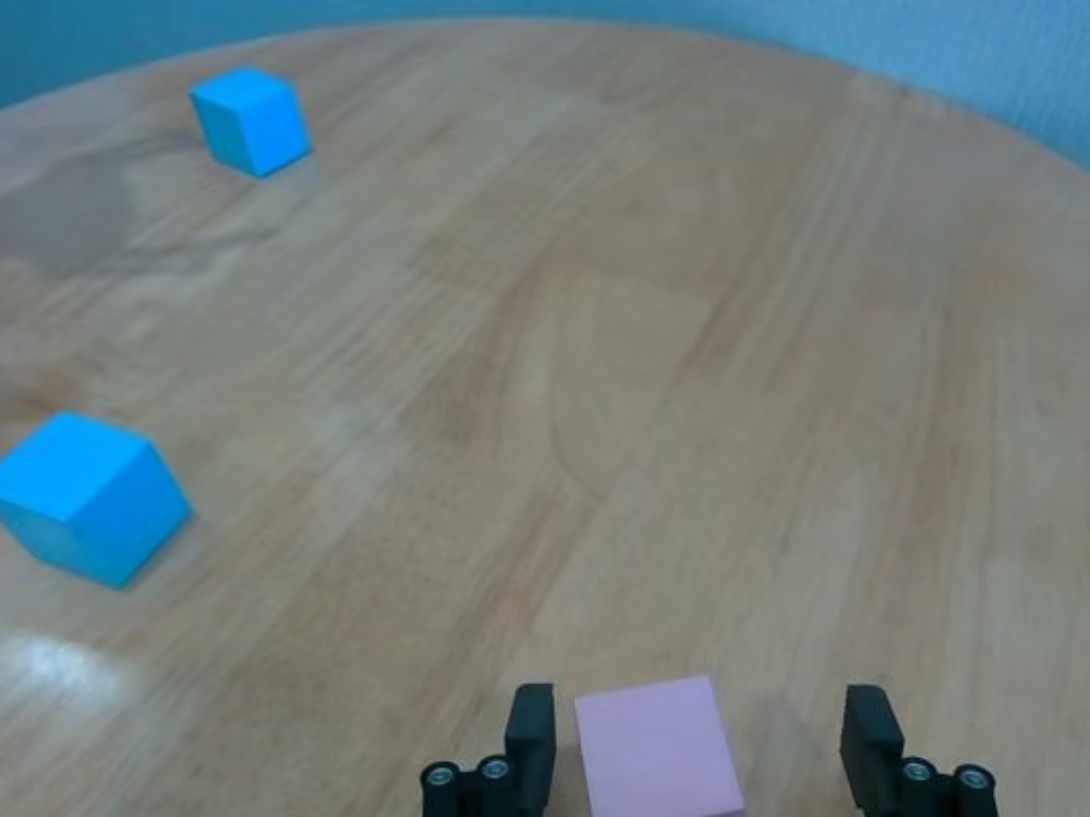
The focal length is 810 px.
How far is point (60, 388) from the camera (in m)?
0.266
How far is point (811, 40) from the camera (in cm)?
46.4
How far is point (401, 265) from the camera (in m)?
0.318
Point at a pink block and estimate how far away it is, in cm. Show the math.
Location: (659, 768)
Edge pixels: (586, 783), (733, 763)
Size in pixels = sqrt((733 - 586)^2 + (783 - 763)^2) = 148 px
Physical size: about 3.0 cm
Distance from the camera = focal length * physical size / size in pixels = 810 * 3.0 / 148 = 16.4 cm
